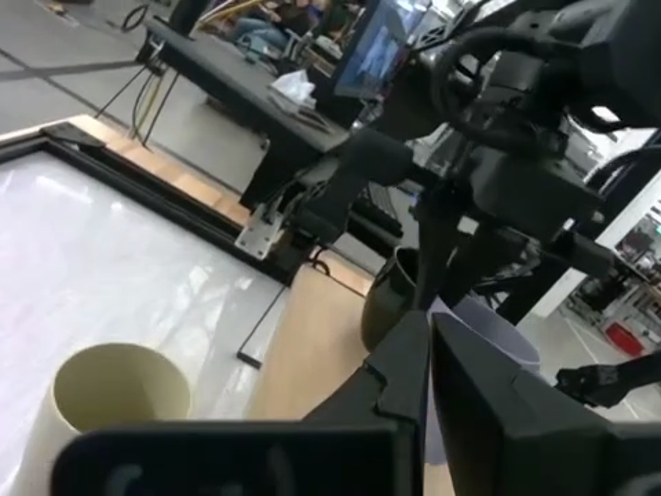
If the right half of the photo were blacked out, could you still see the cup?
Options: yes | no
Answer: yes
If the cup were pushed sideways until it fit snugly against the black mug, which way would it travel in the photo, right or left?
Options: left | right
Answer: right
